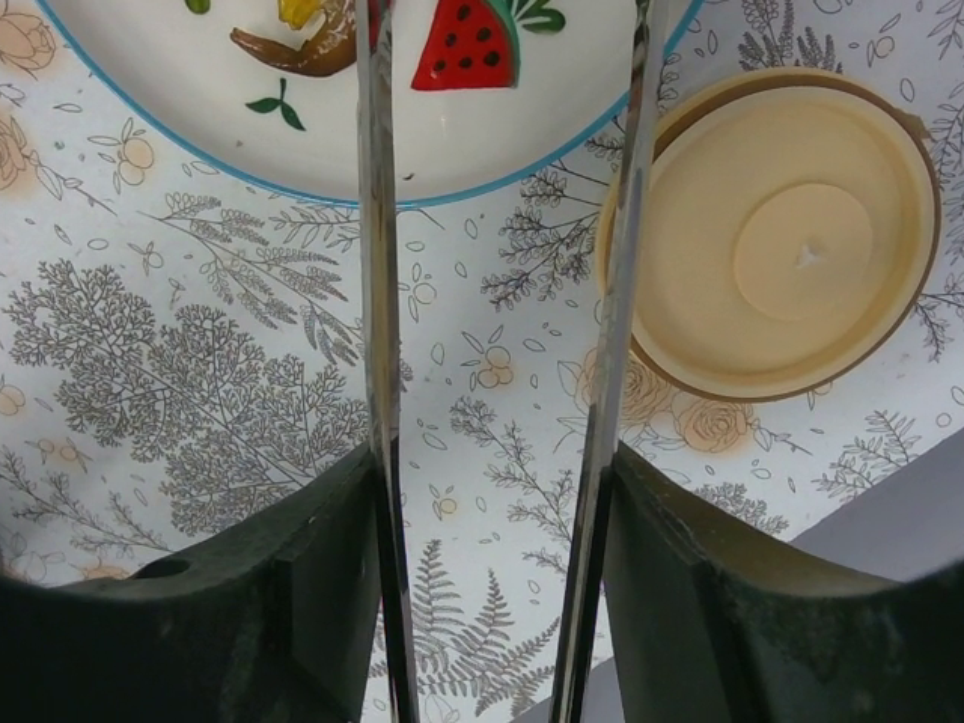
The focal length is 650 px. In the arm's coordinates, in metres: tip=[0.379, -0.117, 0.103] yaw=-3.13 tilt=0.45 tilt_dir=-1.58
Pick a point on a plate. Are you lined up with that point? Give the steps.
Plate: at (229, 106)
Going straight down, the gripper lands at: (492, 307)
Gap right in the picture ≈ -0.080 m
Gap up in the picture ≈ 0.072 m
Picture right, in the arm's axes = (cos(yaw), sin(yaw)) = (cos(-3.13), sin(-3.13)) = (-1.000, -0.012)
Picture up, in the arm's axes = (-sin(yaw), cos(yaw)) = (0.012, -1.000)
Move = gap right · picture right + gap up · picture up = -0.080 · (-1.000, -0.012) + 0.072 · (0.012, -1.000) = (0.081, -0.071) m
New position = tip + move = (0.379, -0.117) + (0.081, -0.071) = (0.460, -0.188) m
Length of the move = √(0.081² + (-0.071)²) = 0.108 m
Lined up (within 0.02 m)? 0.108 ≥ 0.02, so no
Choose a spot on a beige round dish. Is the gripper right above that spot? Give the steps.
Beige round dish: at (788, 241)
Going straight down, the gripper lands at: (492, 307)
Gap right in the picture ≈ 0.100 m
Gap up in the picture ≈ 0.027 m
Picture right, in the arm's axes = (cos(yaw), sin(yaw)) = (cos(-3.13), sin(-3.13)) = (-1.000, -0.012)
Picture up, in the arm's axes = (-sin(yaw), cos(yaw)) = (0.012, -1.000)
Move = gap right · picture right + gap up · picture up = 0.100 · (-1.000, -0.012) + 0.027 · (0.012, -1.000) = (-0.100, -0.028) m
New position = tip + move = (0.379, -0.117) + (-0.100, -0.028) = (0.279, -0.145) m
Length of the move = √((-0.100)² + (-0.028)²) = 0.104 m
Lined up (within 0.02 m)? 0.104 ≥ 0.02, so no
